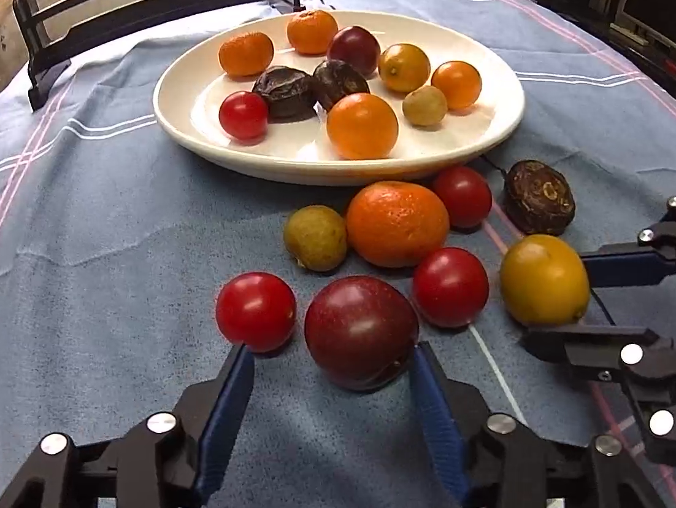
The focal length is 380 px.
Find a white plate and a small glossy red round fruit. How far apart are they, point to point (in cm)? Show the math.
White plate: at (197, 77), depth ≈ 25.6 cm
Small glossy red round fruit: at (255, 304), depth ≈ 12.9 cm
Difference in the image plane ≈ 17.4 cm
Depth difference = 25.6 − 12.9 = 12.7 cm
Distance = √(difference in the image plane² + depth difference²) = √(17.4² + 12.7²) = 21.5 cm
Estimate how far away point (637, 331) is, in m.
0.092
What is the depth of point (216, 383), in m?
0.094
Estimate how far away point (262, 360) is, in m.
0.138
